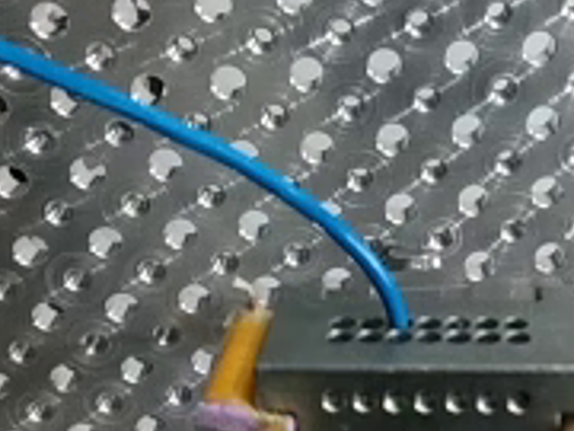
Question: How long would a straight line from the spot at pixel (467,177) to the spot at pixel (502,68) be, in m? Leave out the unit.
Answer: 0.031

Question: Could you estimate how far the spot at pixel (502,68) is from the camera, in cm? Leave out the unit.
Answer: 24.2

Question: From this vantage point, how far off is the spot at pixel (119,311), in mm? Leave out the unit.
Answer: 277

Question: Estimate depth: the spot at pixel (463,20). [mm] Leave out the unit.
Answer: 238

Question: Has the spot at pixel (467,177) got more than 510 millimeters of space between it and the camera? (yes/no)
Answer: no

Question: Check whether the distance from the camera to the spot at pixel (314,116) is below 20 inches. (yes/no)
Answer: yes

